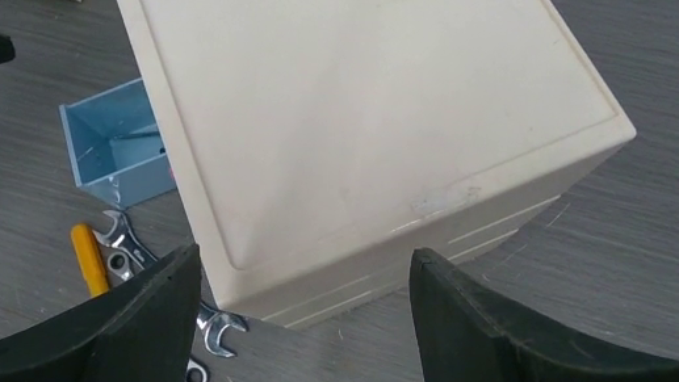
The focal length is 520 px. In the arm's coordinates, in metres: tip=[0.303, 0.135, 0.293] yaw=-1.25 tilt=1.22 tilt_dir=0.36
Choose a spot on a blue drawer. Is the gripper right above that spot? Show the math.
Blue drawer: at (114, 143)
Where the gripper would land: (317, 284)
Gap right in the picture ≈ -0.208 m
Gap up in the picture ≈ 0.170 m
Picture right, in the arm's axes = (cos(yaw), sin(yaw)) = (cos(-1.25), sin(-1.25)) = (0.315, -0.949)
Picture up, in the arm's axes = (-sin(yaw), cos(yaw)) = (0.949, 0.315)
Move = gap right * picture right + gap up * picture up = -0.208 * (0.315, -0.949) + 0.170 * (0.949, 0.315) = (0.096, 0.251) m
New position = tip + move = (0.303, 0.135) + (0.096, 0.251) = (0.399, 0.386) m
Distance to move = sqrt(0.096^2 + 0.251^2) = 0.269 m
Lined up (within 0.02 m)? 0.269 >= 0.02, so no
